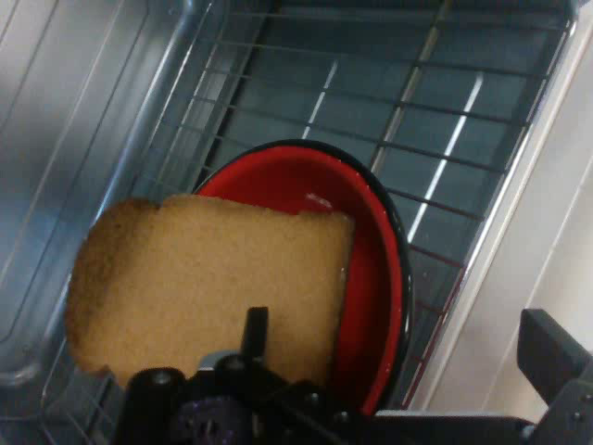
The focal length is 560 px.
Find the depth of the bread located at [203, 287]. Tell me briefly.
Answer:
It's 26 cm away.
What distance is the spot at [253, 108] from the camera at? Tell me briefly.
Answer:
It's 40 cm away.
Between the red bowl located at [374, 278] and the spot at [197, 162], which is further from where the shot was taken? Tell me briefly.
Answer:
The spot at [197, 162] is the more distant one.
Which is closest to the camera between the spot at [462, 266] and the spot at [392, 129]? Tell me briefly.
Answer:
The spot at [462, 266] is in front.
